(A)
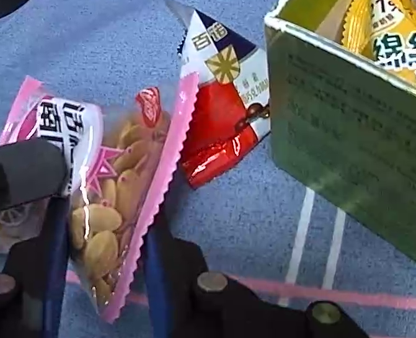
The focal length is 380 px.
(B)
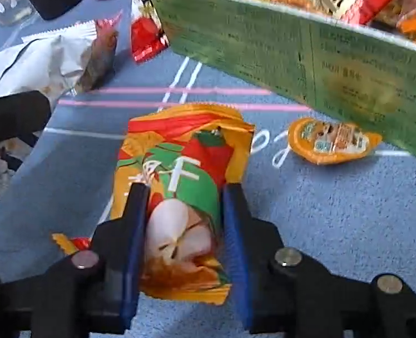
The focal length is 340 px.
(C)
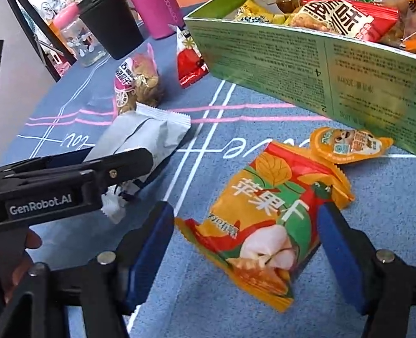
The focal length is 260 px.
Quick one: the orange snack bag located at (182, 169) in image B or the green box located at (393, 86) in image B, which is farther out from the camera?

The green box.

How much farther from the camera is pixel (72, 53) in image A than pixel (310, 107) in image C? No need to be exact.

3 centimetres.

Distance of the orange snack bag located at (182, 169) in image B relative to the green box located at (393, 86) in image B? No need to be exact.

11 centimetres.

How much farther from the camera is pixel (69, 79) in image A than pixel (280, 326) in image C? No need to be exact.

8 centimetres.

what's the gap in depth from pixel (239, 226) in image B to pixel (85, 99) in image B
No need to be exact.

17 centimetres.

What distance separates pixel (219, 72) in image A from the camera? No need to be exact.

13 centimetres.

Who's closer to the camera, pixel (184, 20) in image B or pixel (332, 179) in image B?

Pixel (332, 179) in image B.

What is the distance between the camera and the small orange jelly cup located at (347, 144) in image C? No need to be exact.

13 centimetres.

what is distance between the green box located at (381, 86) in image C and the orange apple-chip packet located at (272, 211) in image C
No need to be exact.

9 centimetres.

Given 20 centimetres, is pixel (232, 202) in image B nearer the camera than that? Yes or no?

Yes.

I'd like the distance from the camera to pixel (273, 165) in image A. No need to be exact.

15 centimetres.

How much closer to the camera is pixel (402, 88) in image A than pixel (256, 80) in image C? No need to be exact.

12 centimetres.

